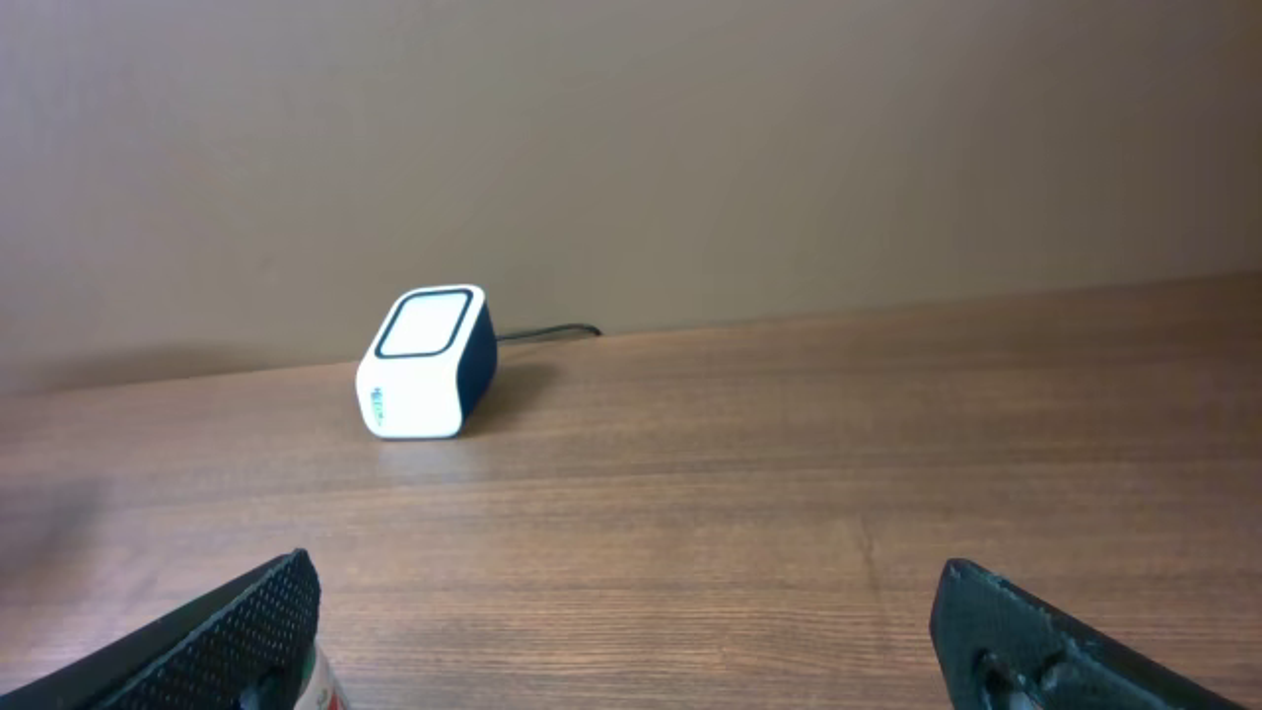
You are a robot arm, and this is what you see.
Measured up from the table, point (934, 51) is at 8.6in.
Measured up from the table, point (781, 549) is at 0.0in.
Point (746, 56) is 9.3in above the table.
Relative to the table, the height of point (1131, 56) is 7.6in.
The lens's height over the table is 10.2in.
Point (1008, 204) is 3.5in above the table.
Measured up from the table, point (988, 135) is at 5.9in.
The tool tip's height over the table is 7.4in.
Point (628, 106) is 8.4in above the table.
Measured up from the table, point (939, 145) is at 5.8in.
